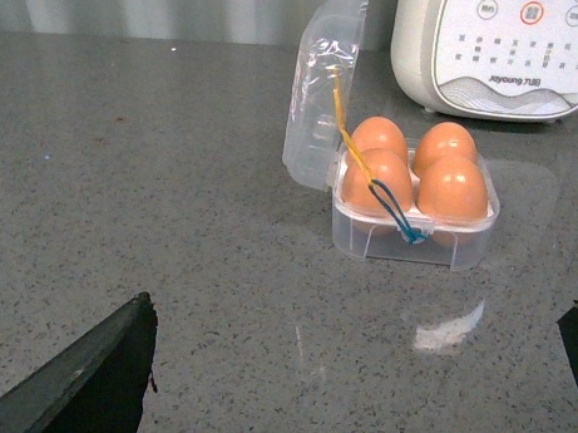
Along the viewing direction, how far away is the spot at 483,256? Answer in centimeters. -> 31.5
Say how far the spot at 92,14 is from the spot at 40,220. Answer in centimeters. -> 49.5
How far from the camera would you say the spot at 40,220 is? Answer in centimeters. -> 34.2
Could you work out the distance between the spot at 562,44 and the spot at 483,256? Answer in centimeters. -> 22.9
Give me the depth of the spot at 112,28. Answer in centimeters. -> 73.2
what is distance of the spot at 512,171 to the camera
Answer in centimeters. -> 41.2
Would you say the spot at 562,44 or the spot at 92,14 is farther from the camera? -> spot at 92,14
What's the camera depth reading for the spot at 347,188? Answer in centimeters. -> 29.7
